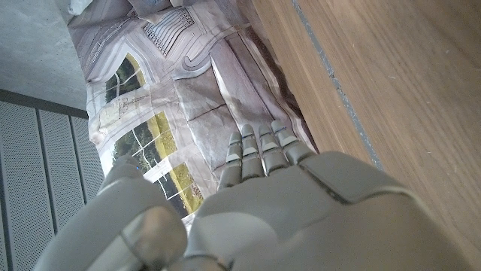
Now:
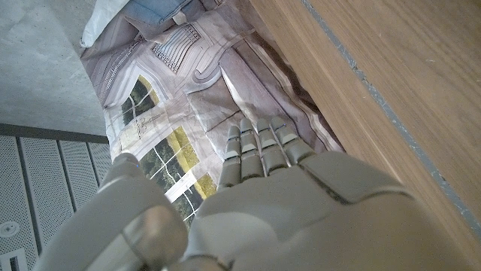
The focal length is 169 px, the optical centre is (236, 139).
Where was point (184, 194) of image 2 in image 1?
[158, 181]
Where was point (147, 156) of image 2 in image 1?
[125, 138]
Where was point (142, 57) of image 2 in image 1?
[132, 35]
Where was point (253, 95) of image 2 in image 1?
[240, 91]
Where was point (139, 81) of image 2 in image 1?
[127, 59]
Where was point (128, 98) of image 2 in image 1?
[114, 75]
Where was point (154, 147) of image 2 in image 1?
[133, 129]
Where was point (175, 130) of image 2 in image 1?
[157, 115]
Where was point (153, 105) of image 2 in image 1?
[139, 86]
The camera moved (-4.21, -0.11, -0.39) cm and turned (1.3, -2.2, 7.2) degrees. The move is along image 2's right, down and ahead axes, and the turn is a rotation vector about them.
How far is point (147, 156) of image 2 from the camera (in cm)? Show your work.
Same point in image 1: (125, 138)
Lens distortion: small
Without the rotation = (125, 138) rotated by (-1.3, 2.2, -7.2) degrees = (135, 155)
Shift in x = 135 - 147 = -12 px
Pixels from centre = 135 - 236 = -101 px
Depth = (focal length * move right - pixels from centre * move ahead) / shift = (169 * (-4.21) - (-101) * (-0.39)) / (-12) = (-711.49 - 39.39) / (-12) = -750.88 / (-12) = 62.6 cm
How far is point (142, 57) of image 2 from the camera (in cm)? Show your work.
Same point in image 1: (132, 35)
Lens distortion: small, but non-square pixels can throw off triangulation
Depth: about 70.6 cm
